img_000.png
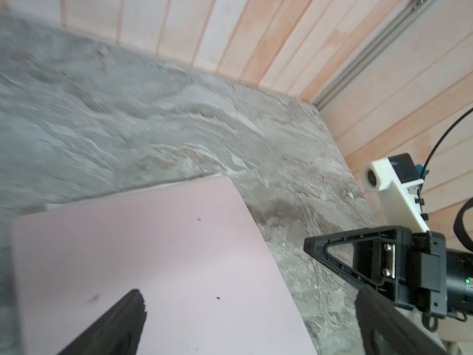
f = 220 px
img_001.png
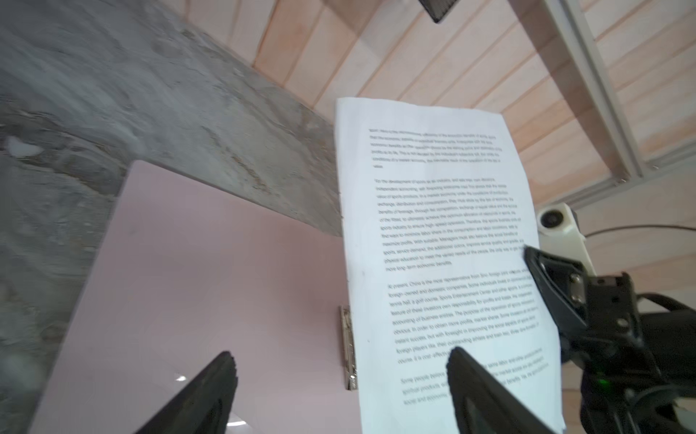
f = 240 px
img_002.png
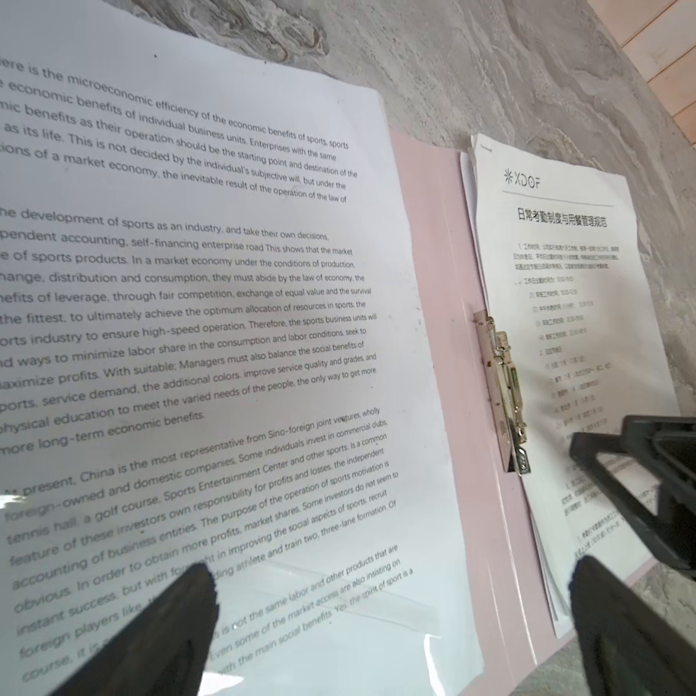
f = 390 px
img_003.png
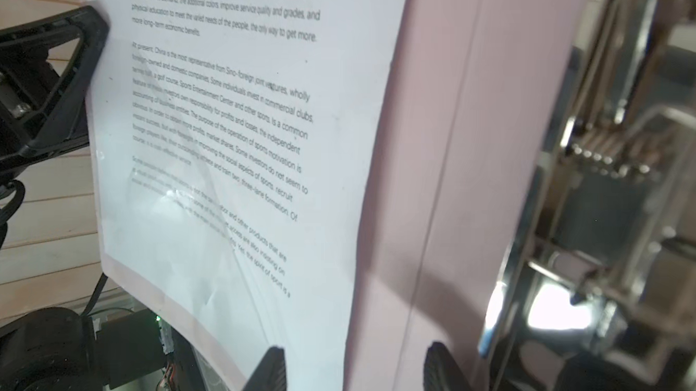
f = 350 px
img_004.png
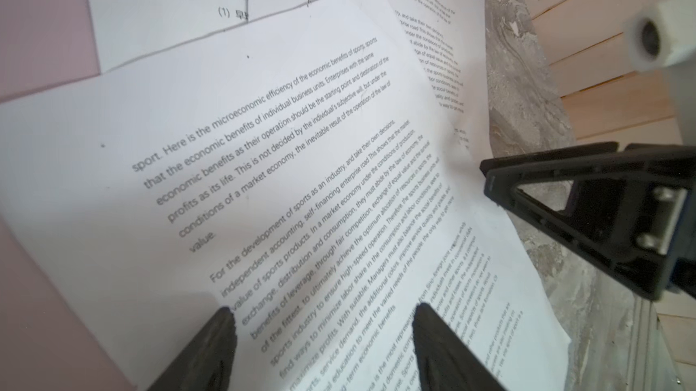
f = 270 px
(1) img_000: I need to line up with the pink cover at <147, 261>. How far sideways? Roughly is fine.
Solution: The lateral shift required before the jaws line up with the pink cover at <147, 261> is 113 mm left.
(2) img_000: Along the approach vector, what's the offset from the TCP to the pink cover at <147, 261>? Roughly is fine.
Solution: The remaining forward travel before the fingers are even with the pink cover at <147, 261> is 119 mm.
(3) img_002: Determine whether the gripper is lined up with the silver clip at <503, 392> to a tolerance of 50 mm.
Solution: No
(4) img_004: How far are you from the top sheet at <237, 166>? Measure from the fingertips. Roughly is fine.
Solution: From the end effector fingertips to the top sheet at <237, 166> it is 62 mm.
